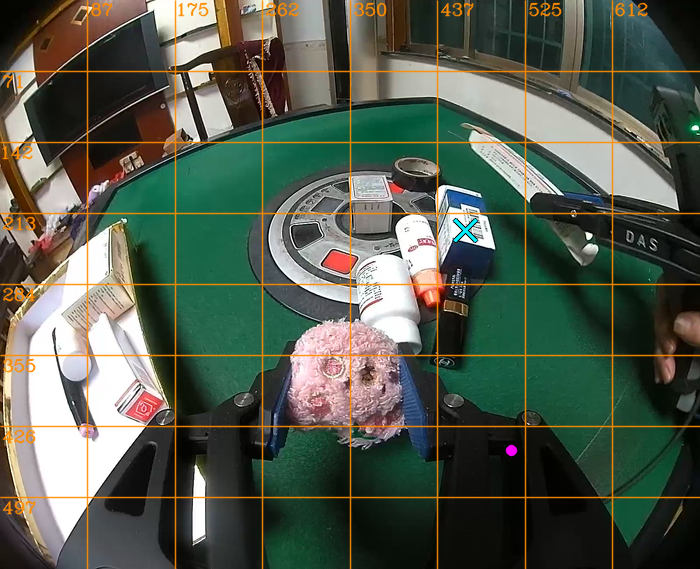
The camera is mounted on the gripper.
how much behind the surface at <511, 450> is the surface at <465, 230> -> Roughly 0.116 metres
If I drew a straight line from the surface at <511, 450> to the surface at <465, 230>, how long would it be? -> Roughly 0.150 metres
